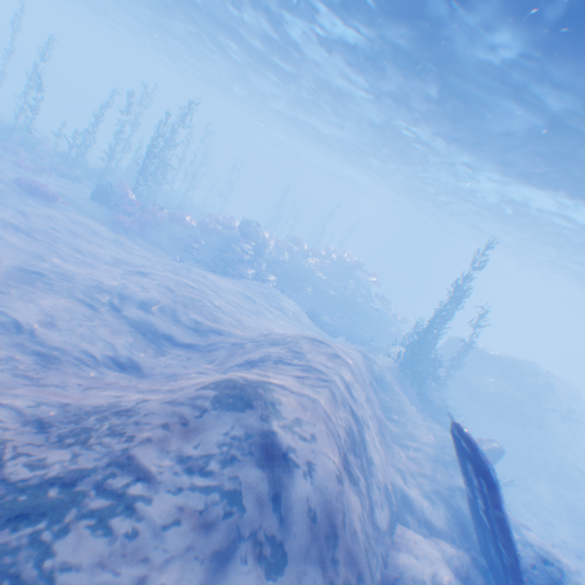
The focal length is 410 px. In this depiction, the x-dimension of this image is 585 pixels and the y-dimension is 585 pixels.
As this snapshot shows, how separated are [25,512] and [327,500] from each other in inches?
142

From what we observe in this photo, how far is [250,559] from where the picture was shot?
440 centimetres

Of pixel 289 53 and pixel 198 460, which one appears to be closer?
pixel 198 460

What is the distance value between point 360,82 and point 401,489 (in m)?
19.4

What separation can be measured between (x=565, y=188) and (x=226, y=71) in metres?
27.7

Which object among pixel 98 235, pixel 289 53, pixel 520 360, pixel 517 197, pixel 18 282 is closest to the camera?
pixel 18 282

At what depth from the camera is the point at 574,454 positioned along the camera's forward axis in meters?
26.8

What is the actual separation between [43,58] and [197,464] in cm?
3129

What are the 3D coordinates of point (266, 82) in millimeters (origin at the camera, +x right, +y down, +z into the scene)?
(-2193, -16134, 32399)

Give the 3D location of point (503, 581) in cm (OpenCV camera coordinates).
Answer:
(441, 616, 904)

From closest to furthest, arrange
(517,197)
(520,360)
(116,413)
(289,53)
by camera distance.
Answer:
(116,413)
(289,53)
(517,197)
(520,360)

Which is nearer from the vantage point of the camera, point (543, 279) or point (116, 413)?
point (116, 413)

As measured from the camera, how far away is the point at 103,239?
60.9 feet

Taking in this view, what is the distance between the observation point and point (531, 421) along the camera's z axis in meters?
26.5

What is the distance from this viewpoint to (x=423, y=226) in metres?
68.8

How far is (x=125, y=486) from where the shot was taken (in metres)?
4.31

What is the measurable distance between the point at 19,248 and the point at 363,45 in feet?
50.9

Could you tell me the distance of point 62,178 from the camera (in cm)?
2548

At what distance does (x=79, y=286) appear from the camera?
1214cm

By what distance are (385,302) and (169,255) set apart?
1929cm

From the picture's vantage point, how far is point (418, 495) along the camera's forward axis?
1061 centimetres

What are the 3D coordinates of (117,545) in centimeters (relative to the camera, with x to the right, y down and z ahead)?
(-173, 250, 380)

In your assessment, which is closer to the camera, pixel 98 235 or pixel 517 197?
pixel 98 235
